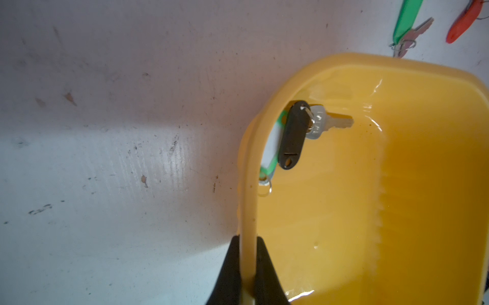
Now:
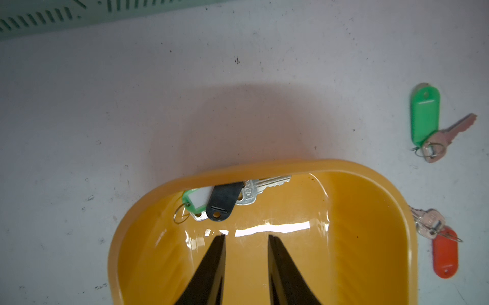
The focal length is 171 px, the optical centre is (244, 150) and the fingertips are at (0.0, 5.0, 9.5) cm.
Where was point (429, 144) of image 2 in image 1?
[403, 41]
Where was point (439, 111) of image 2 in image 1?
[419, 7]
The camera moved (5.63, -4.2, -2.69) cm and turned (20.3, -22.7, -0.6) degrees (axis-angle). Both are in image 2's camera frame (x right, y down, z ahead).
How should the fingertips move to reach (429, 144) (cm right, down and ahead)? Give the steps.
Match in image 1: (403, 41)
Lens distortion: small
Without the rotation = (403, 41) rotated by (-20.3, 22.7, 0.6) degrees = (548, 76)
Shift in x = 548 - 429 = 119 px
Pixels from centre = 548 - 244 = 304 px
Depth = (focal length * move right - pixels from centre * move ahead) / shift = (171 * 5.63 - 304 * (-2.69)) / 119 = (962.73 - (-817.76)) / 119 = 1780.49 / 119 = 15.0 cm
Right of the camera = (x - centre x) * depth / focal length = (429 - 244) * 15.0 / 171 = 16.2 cm
Down from the camera = (y - centre y) * depth / focal length = (144 - 150) * 15.0 / 171 = -0.5 cm
From the fingertips = (right, down, depth) - fingertips = (16.2, -0.5, 15.0) - (0.0, 5.0, 9.5) = (16.2, -5.5, 5.5) cm
Would the fingertips close on that exact spot? no
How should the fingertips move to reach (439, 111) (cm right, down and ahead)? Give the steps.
Match in image 1: (419, 7)
Lens distortion: small
Without the rotation = (419, 7) rotated by (-20.3, 22.7, 0.6) degrees = (558, 36)
Shift in x = 558 - 439 = 119 px
Pixels from centre = 558 - 244 = 314 px
Depth = (focal length * move right - pixels from centre * move ahead) / shift = (171 * 5.63 - 314 * (-2.69)) / 119 = (962.73 - (-844.66)) / 119 = 1807.39 / 119 = 15.2 cm
Right of the camera ~ 17.3 cm
Down from the camera ~ -3.2 cm
From the fingertips = (right, down, depth) - fingertips = (17.3, -3.2, 15.2) - (0.0, 5.0, 9.5) = (17.3, -8.2, 5.7) cm
Would the fingertips close on that exact spot? no
